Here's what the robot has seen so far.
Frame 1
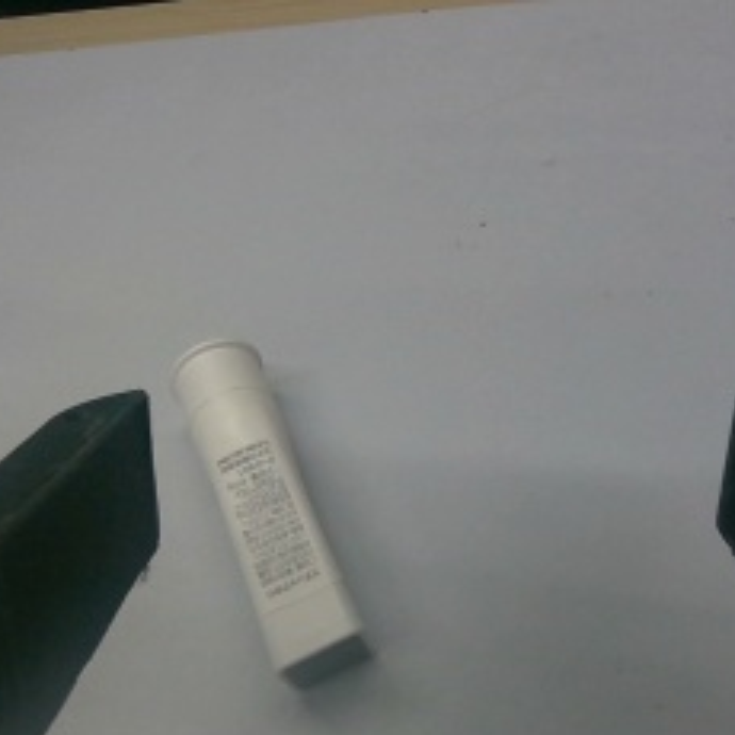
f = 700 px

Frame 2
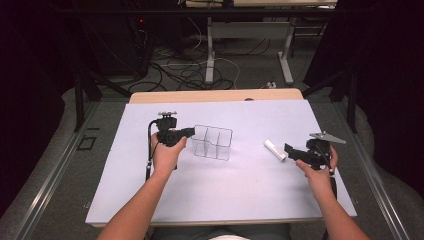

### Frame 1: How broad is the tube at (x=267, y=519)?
19mm

